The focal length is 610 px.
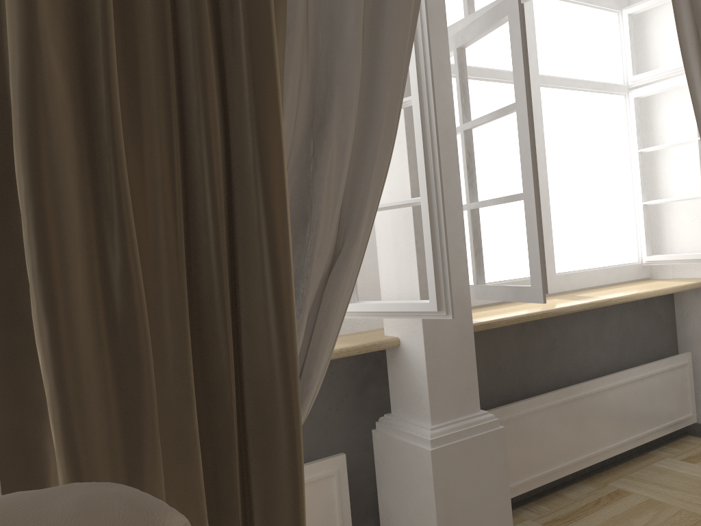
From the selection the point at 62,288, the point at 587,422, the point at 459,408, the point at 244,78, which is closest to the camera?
the point at 62,288

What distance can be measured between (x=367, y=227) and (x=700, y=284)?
87.7 inches

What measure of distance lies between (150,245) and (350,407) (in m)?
1.26

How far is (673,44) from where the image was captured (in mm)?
3035

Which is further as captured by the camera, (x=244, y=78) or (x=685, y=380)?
(x=685, y=380)

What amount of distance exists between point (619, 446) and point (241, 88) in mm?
2406

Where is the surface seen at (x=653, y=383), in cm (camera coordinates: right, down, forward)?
(141, 56, 283)

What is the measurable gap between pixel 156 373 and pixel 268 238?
0.93ft

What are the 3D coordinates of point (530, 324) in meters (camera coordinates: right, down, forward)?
(0.76, 0.26, 2.57)

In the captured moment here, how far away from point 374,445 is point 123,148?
1373 millimetres

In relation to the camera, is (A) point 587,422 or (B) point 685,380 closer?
(A) point 587,422

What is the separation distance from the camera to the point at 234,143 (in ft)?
3.47

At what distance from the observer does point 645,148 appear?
3092 mm

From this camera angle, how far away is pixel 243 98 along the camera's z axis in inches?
41.4

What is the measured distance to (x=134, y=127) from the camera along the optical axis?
0.97 meters

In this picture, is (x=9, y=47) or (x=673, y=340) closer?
(x=9, y=47)

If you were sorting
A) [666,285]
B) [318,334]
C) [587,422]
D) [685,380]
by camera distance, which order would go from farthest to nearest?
[685,380] → [666,285] → [587,422] → [318,334]

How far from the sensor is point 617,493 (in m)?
2.49

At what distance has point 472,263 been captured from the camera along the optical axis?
2.10 m

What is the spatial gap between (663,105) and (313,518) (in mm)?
2644

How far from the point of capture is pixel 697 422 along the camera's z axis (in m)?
3.09

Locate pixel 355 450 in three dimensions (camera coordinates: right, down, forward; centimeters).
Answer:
(2, 64, 209)

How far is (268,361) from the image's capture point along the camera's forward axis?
104 cm
